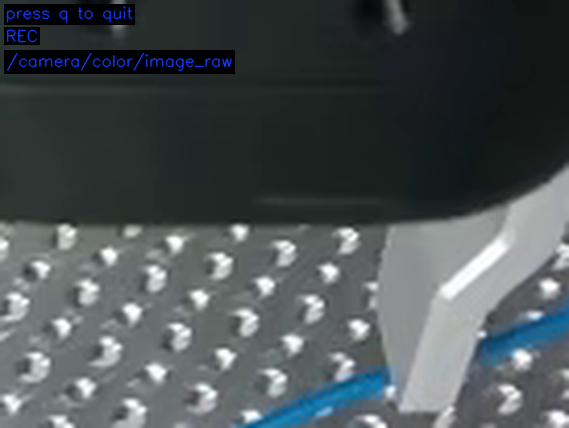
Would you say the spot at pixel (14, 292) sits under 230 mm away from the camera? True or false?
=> False
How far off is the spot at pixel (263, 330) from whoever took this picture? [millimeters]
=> 347 mm
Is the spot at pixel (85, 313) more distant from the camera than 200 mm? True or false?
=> True
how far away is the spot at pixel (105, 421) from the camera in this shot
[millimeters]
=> 318 mm
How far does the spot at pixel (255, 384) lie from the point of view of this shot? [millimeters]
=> 336 mm
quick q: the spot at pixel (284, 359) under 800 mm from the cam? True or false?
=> True
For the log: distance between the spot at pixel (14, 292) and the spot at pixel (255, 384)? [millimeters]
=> 70 mm
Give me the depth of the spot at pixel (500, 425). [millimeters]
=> 345 mm
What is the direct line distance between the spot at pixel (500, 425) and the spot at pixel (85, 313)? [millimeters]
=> 114 mm
